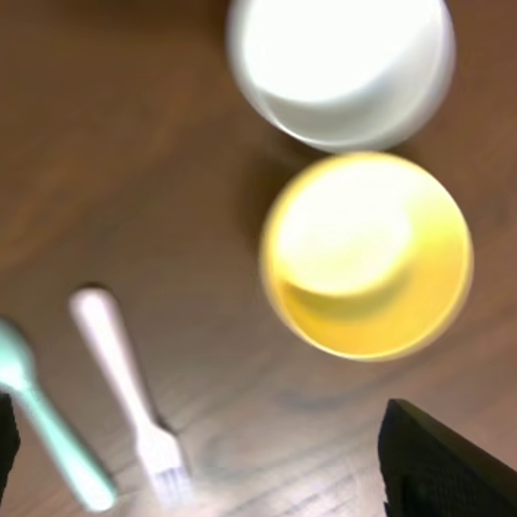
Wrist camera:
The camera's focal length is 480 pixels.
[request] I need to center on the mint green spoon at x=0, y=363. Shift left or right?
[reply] Left
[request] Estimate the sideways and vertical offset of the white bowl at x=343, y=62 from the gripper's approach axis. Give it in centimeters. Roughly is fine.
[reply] 10 cm to the right, then 6 cm up
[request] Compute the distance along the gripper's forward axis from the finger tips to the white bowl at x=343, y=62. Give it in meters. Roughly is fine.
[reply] 0.26 m
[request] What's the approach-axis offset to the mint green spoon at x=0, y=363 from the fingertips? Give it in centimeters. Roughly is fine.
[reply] 19 cm
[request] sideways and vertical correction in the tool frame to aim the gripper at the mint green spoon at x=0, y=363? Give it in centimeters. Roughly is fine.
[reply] 13 cm to the left, then 13 cm down
